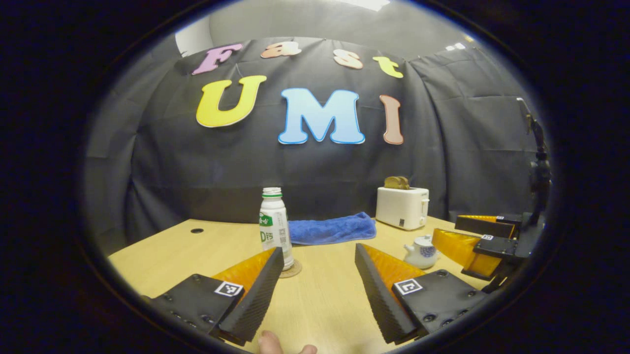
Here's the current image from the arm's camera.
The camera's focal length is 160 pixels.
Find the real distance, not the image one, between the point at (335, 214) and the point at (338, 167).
8.9 inches
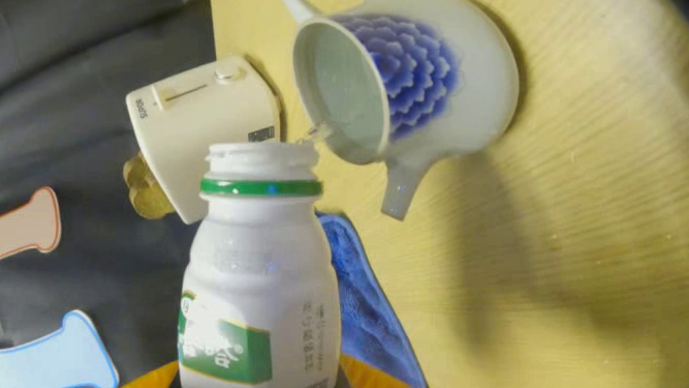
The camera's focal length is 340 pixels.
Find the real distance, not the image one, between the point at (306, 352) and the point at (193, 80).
13.9 inches
